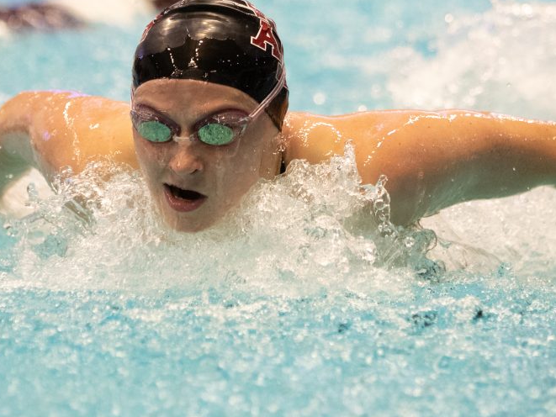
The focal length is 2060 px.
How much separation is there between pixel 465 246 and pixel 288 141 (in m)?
0.75

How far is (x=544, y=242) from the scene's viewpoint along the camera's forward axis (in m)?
5.25

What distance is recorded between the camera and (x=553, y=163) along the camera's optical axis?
4.50m

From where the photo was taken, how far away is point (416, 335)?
13.8 feet

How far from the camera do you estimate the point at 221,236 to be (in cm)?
449

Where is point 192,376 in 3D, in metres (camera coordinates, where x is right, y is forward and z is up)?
(-0.17, 3.97, -0.32)

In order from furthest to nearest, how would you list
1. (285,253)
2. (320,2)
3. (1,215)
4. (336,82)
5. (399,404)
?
(320,2) > (336,82) > (1,215) > (285,253) > (399,404)

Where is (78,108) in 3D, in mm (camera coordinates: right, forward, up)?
(-477, 4920, 241)

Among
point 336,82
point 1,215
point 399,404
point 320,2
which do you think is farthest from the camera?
point 320,2

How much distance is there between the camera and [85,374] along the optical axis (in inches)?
157

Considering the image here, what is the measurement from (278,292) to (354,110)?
3.02 m

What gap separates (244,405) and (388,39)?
5.20 m

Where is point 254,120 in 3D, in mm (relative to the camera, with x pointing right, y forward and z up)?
(-48, 4150, 178)

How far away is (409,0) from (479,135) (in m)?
5.54

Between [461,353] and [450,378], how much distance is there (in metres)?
0.15

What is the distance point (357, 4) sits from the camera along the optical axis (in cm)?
979

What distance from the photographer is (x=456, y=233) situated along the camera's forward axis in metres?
5.16

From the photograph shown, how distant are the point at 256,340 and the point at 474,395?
20.5 inches

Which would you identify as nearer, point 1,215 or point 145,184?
point 145,184

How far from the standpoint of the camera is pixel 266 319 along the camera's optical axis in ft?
14.1

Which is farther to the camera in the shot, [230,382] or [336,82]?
[336,82]

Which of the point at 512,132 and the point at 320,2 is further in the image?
the point at 320,2

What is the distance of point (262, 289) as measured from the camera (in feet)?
14.7
